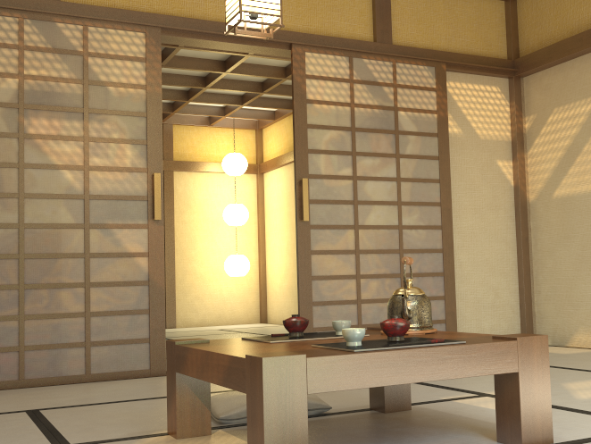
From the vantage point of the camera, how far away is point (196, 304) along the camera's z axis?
11434mm

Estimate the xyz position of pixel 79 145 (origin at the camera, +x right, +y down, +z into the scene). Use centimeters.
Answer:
(-133, -48, 502)

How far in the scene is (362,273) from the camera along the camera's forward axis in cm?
574

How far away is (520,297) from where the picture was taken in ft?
21.0

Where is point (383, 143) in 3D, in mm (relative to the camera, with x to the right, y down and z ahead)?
(660, -590, 5907)

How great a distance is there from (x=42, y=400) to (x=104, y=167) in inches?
61.3

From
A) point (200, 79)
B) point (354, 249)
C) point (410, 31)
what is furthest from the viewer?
point (200, 79)

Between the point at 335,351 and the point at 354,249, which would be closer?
the point at 335,351

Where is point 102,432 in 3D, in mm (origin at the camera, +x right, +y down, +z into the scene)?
(-740, 811, 3115)

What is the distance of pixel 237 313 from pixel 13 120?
711cm

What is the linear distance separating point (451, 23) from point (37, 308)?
12.6 ft

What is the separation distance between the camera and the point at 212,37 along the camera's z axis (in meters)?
5.47

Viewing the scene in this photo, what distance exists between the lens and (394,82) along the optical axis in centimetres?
598

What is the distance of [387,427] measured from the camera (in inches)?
116

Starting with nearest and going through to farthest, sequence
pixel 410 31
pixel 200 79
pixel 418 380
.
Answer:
1. pixel 418 380
2. pixel 410 31
3. pixel 200 79

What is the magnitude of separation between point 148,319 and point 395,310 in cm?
250

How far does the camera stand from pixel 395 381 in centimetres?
229

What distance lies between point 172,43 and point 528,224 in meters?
3.18

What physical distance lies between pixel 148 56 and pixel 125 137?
0.56 meters

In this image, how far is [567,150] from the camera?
239 inches

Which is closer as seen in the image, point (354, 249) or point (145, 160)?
point (145, 160)

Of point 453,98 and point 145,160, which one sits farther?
point 453,98

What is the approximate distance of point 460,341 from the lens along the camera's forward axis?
8.05ft
